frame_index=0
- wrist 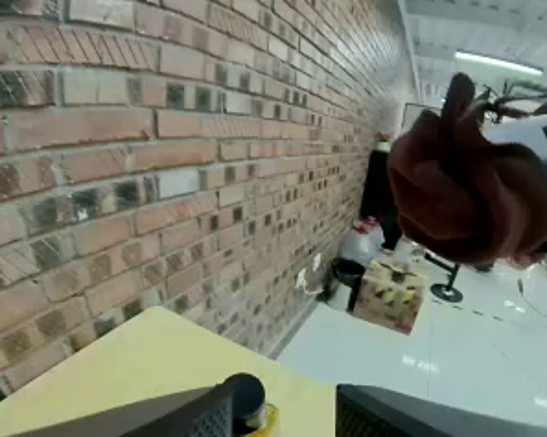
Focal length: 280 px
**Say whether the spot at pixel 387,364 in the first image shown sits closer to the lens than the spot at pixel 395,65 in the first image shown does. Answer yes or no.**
yes

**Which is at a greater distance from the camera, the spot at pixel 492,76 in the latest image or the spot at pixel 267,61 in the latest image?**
the spot at pixel 492,76 in the latest image

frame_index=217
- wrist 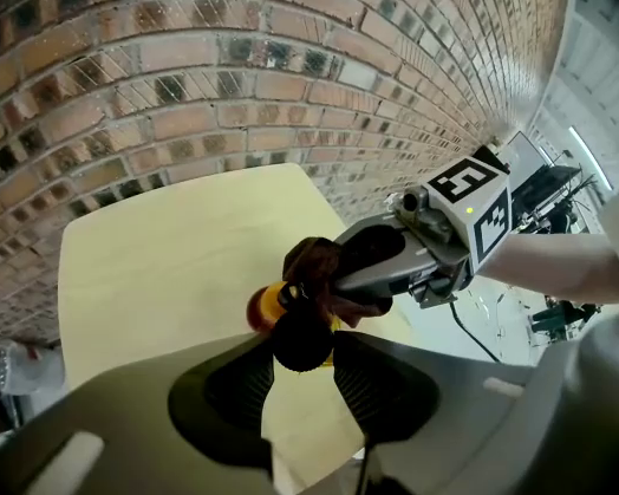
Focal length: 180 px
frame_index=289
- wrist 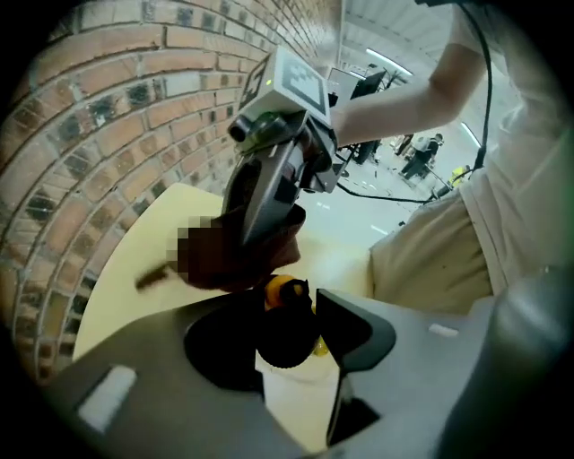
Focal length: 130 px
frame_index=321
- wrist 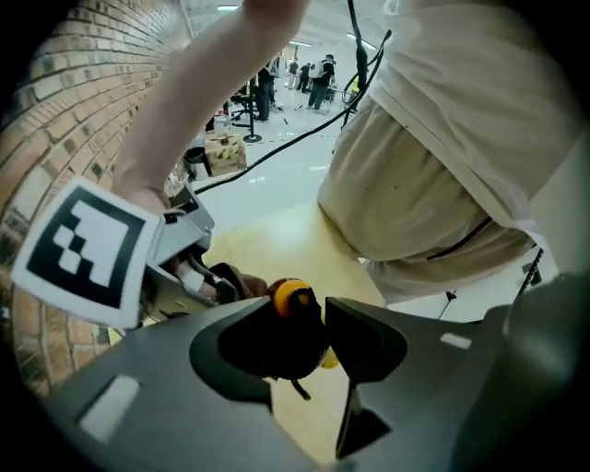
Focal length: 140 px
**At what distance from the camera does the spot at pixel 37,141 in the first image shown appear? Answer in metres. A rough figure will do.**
0.3m

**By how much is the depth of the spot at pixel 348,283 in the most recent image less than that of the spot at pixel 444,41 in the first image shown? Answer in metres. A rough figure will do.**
2.5m

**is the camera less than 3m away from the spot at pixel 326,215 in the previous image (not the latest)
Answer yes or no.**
yes

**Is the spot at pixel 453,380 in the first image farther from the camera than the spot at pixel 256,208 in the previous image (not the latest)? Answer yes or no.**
yes

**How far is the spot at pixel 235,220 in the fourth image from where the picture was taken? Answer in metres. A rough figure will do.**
1.1m

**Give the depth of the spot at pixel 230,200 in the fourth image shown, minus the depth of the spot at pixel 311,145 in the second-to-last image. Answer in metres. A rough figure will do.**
1.1m

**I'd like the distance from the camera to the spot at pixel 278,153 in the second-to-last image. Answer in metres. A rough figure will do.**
0.1m

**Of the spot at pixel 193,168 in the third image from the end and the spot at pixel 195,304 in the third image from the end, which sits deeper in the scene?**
the spot at pixel 193,168 in the third image from the end

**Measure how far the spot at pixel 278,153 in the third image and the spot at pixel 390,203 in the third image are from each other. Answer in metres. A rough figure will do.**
2.5m

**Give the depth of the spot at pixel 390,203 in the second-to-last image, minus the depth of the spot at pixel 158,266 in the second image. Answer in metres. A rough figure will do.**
1.7m

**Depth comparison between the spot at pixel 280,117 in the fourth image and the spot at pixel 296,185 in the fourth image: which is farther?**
the spot at pixel 280,117 in the fourth image

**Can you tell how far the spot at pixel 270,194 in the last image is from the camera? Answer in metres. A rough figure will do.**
1.3m

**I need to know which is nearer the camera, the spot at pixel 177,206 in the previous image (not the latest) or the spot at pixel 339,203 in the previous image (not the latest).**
the spot at pixel 177,206 in the previous image (not the latest)

